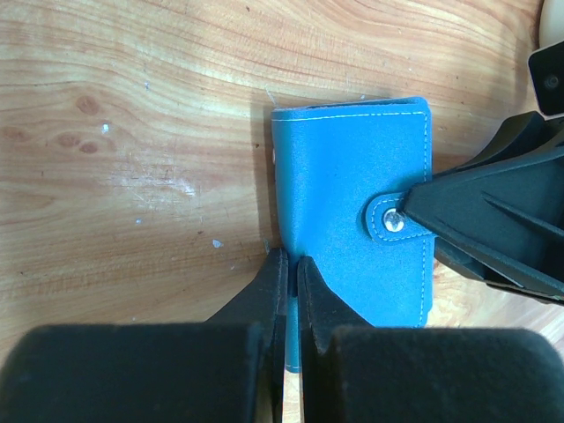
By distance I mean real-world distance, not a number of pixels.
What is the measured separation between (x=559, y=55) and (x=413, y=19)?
0.362 feet

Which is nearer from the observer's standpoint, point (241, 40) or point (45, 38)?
point (45, 38)

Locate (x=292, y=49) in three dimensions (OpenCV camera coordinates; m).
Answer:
(0.004, -0.059, 0.139)

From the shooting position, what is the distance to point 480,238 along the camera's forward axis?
0.156 m

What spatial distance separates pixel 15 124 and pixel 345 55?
116 millimetres

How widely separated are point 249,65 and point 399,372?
11.9cm

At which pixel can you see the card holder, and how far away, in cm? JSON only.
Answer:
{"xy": [353, 211], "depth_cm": 14.6}

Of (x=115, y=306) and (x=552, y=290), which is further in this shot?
(x=552, y=290)

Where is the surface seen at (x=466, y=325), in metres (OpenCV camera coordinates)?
(0.133, 0.082, 0.265)

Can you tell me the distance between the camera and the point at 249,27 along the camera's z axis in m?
0.128

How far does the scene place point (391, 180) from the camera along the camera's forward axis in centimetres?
15.0

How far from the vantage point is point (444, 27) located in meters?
0.189

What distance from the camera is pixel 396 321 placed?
160 millimetres

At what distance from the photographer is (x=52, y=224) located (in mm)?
105

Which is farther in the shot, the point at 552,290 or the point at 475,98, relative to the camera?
the point at 475,98

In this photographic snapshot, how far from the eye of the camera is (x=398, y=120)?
0.146 m

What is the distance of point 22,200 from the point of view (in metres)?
0.100

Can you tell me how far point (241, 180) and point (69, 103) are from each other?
5.7 centimetres
